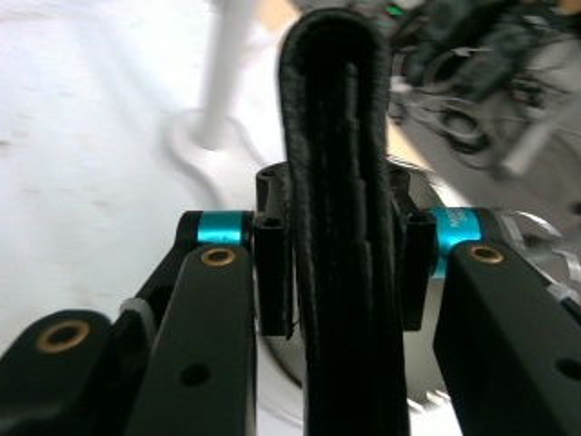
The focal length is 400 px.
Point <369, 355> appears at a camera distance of 7.6 cm.
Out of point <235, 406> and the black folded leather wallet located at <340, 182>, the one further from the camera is the black folded leather wallet located at <340, 182>.
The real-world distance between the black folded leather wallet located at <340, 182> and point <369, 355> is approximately 3.4 cm.
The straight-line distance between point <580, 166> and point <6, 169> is 178.5 cm.
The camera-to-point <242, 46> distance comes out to 21.6 cm.
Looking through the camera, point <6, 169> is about 24.9 cm away.
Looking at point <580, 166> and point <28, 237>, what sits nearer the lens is point <28, 237>.
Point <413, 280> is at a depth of 9.2 cm.
